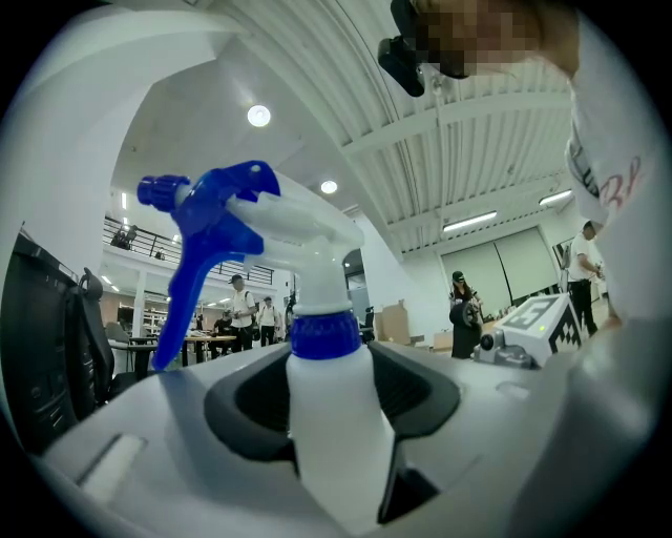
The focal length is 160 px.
depth at the spot at (375, 292) ... 4.73 m
depth at the spot at (395, 301) ... 4.39 m
depth at the spot at (381, 251) ... 4.93 m
